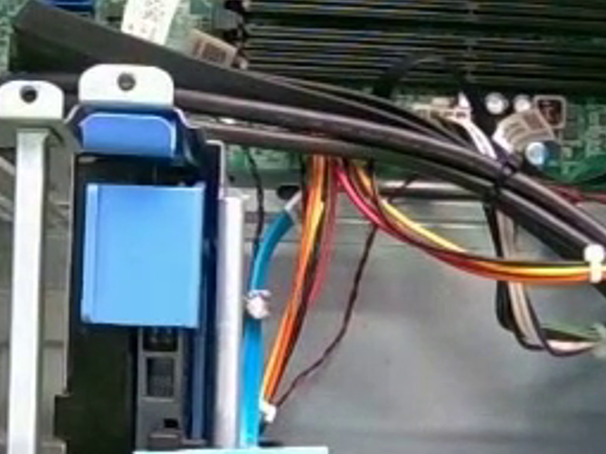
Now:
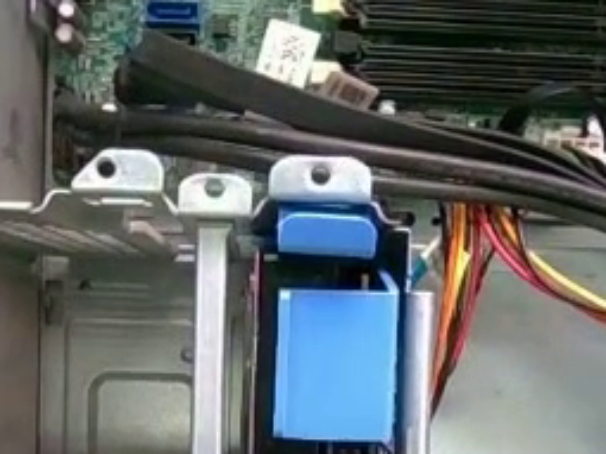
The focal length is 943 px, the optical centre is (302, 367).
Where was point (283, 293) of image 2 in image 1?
[91, 187]
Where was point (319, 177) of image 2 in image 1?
[125, 84]
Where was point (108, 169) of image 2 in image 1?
out of view
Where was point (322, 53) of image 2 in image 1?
[202, 27]
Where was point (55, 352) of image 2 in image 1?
out of view
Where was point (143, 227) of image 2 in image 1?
out of view
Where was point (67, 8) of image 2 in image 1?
out of view
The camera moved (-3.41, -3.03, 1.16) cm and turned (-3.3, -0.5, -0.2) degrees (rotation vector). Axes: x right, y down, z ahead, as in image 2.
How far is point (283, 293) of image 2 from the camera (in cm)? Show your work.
In image 1: (91, 187)
Lens distortion: small
With the camera's turn undone = (91, 187) rotated by (3.3, 0.5, 0.2) degrees = (98, 130)
Disparity in x = 98 - 283 = -185 px
Pixels from centre = 98 - 302 = -204 px
Depth = (focal length × move right - pixels from centre × move ahead) / disparity = (943 × (-3.41) - (-204) × 1.16) / (-185) = (-3215.63 - (-236.64)) / (-185) = -2978.99 / (-185) = 16.1 cm
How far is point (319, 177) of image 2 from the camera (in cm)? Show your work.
In image 1: (125, 84)
Lens distortion: small
With the camera's turn undone = (125, 84) rotated by (3.3, 0.5, 0.2) degrees = (131, 24)
Disparity in x = 131 - 319 = -188 px
Pixels from centre = 131 - 302 = -171 px
Depth = (focal length × move right - pixels from centre × move ahead) / disparity = (943 × (-3.41) - (-171) × 1.16) / (-188) = (-3215.63 - (-198.36)) / (-188) = -3017.27 / (-188) = 16.0 cm
